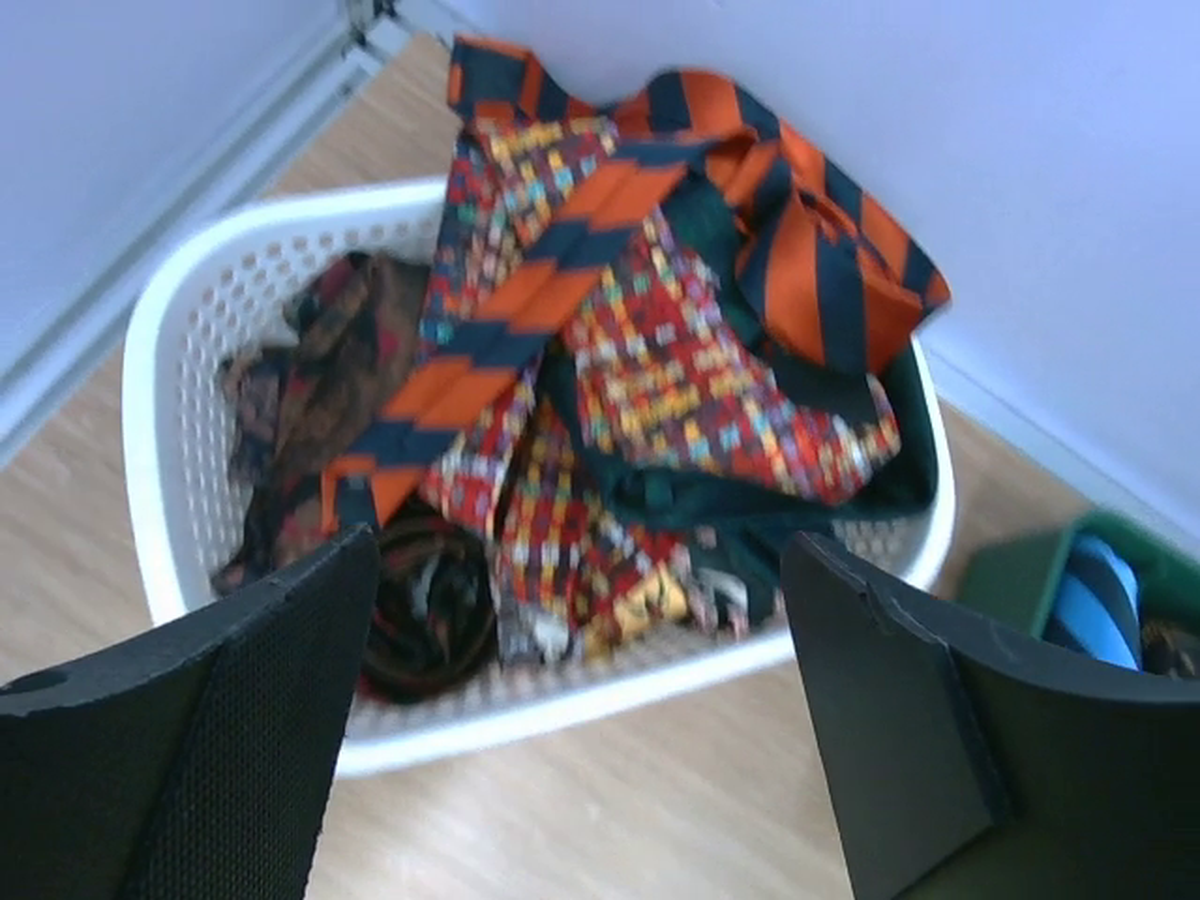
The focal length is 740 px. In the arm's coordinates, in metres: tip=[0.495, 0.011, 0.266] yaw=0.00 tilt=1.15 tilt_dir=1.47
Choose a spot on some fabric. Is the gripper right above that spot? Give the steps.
Fabric: pixel (1094, 617)
Where the gripper would land: (502, 599)
Gap right in the image ≈ 0.284 m
Gap up in the image ≈ -0.006 m
Image right, in the arm's axes = (cos(yaw), sin(yaw)) = (cos(0.00), sin(0.00)) = (1.000, 0.000)
Image up, in the arm's axes = (-sin(yaw), cos(yaw)) = (0.000, 1.000)
Move = gap right × image right + gap up × image up = 0.284 × (1.000, 0.000) + (-0.006) × (0.000, 1.000) = (0.284, -0.006) m
Target = tip + move = (0.495, 0.011) + (0.284, -0.006) = (0.779, 0.005) m
Length of the move = √(0.284² + (-0.006)²) = 0.284 m
Lined up (within 0.02 m)? 0.284 ≥ 0.02, so no
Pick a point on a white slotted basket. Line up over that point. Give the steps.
White slotted basket: pixel (210, 304)
Where the gripper would land: (502, 599)
Gap right in the image ≈ -0.130 m
Gap up in the image ≈ 0.126 m
Image right, in the arm's axes = (cos(yaw), sin(yaw)) = (cos(0.00), sin(0.00)) = (1.000, 0.000)
Image up, in the arm's axes = (-sin(yaw), cos(yaw)) = (0.000, 1.000)
Move = gap right × image right + gap up × image up = -0.130 × (1.000, 0.000) + 0.126 × (0.000, 1.000) = (-0.130, 0.126) m
Target = tip + move = (0.495, 0.011) + (-0.130, 0.126) = (0.365, 0.137) m
Length of the move = √((-0.130)² + 0.126²) = 0.181 m
Already lined up (within 0.02 m)? 0.181 ≥ 0.02, so no
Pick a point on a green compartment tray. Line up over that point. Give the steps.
Green compartment tray: pixel (1009, 582)
Where the gripper would land: (502, 599)
Gap right in the image ≈ 0.271 m
Gap up in the image ≈ 0.014 m
Image right, in the arm's axes = (cos(yaw), sin(yaw)) = (cos(0.00), sin(0.00)) = (1.000, 0.000)
Image up, in the arm's axes = (-sin(yaw), cos(yaw)) = (0.000, 1.000)
Move = gap right × image right + gap up × image up = 0.271 × (1.000, 0.000) + 0.014 × (0.000, 1.000) = (0.271, 0.014) m
Target = tip + move = (0.495, 0.011) + (0.271, 0.014) = (0.766, 0.025) m
Length of the move = √(0.271² + 0.014²) = 0.271 m
Already lined up (within 0.02 m)? 0.271 ≥ 0.02, so no
